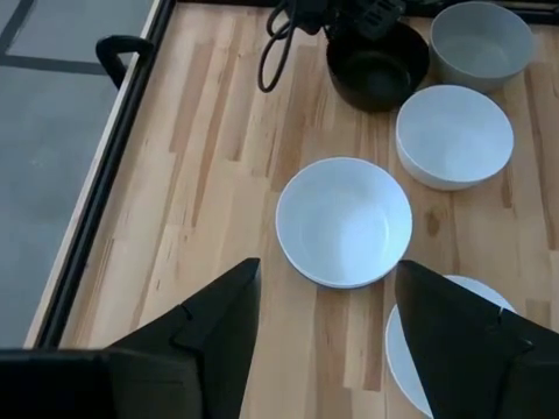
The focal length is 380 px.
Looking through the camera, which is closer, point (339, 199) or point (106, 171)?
point (339, 199)

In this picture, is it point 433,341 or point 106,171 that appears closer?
point 433,341

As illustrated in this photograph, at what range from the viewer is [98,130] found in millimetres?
1661

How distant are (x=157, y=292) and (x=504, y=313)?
1.598ft

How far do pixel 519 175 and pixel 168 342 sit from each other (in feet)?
1.998

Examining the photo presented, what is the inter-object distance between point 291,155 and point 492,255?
31.6cm

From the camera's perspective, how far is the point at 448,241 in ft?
1.655

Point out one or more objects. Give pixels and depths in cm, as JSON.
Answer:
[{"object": "mid-table bowl", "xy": [346, 221], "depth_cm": 50.0}]

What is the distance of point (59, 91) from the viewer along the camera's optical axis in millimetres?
1769

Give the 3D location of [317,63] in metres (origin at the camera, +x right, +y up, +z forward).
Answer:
(0.066, 0.250, 0.644)

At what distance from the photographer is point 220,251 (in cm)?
52.1

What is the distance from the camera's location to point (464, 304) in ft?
0.246

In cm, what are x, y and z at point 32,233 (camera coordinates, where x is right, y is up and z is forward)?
(-94.3, -9.2, 148.4)

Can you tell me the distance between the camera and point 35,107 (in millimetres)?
1738

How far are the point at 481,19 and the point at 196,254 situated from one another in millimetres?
591

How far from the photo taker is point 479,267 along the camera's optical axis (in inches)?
19.20

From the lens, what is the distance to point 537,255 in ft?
1.601

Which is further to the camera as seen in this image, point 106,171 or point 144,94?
point 144,94
